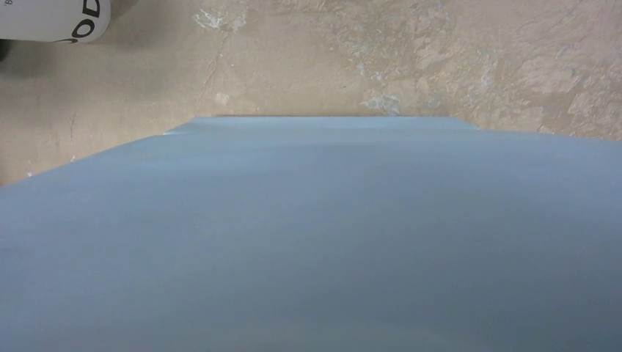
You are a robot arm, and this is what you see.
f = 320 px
Input: How far back from the lens is the spot at (x=100, y=146)?
Output: 29.8 centimetres.
Input: Depth reading at the spot at (x=339, y=61)?
Output: 25.4 centimetres.
Input: what is distance of the spot at (x=488, y=75) to the camera
Output: 24.4 centimetres.
Input: What's the camera's distance to the spot at (x=255, y=102)?
Output: 27.0 centimetres.
